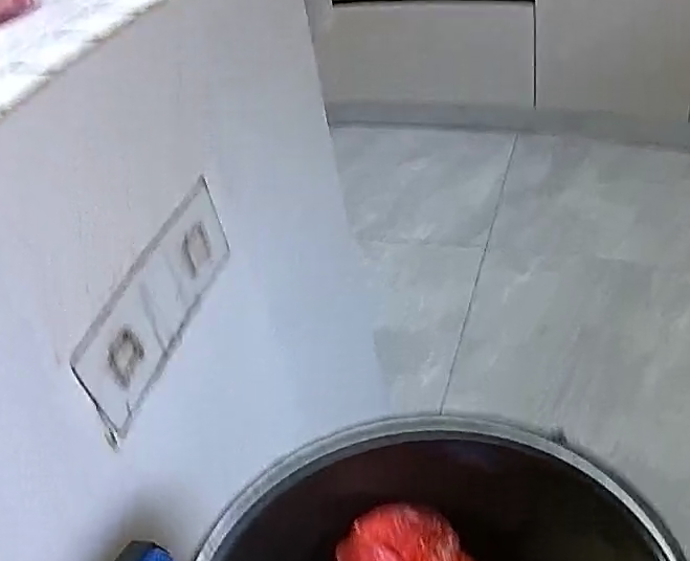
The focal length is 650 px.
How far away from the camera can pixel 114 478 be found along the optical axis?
1.310ft

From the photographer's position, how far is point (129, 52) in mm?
349

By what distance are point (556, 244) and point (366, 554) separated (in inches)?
47.14

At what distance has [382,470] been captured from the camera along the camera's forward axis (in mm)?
336

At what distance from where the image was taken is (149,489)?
17.15 inches

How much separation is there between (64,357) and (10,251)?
0.084m

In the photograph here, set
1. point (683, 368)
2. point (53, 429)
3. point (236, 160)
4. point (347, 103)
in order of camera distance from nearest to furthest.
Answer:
1. point (53, 429)
2. point (236, 160)
3. point (683, 368)
4. point (347, 103)

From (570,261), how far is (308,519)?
1.164m

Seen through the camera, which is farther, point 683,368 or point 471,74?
point 471,74

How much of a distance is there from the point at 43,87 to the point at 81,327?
0.146 m

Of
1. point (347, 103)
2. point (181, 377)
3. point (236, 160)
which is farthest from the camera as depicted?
point (347, 103)

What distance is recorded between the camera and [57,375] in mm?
348

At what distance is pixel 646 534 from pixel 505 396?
0.895 meters

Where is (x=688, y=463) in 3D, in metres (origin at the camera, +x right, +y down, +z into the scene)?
(0.576, 0.301, 0.943)

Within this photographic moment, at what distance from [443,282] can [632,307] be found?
1.338 feet

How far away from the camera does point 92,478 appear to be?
378 mm

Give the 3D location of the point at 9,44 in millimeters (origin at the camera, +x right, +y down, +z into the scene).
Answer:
(-219, -156, 357)

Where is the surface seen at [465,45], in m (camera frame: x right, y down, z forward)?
(0.307, -0.646, 1.654)

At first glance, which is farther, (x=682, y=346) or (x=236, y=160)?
(x=682, y=346)

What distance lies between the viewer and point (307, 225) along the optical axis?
2.212 ft

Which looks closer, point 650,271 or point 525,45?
point 650,271

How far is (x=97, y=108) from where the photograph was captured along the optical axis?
0.336 m

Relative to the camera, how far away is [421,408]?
3.744 ft
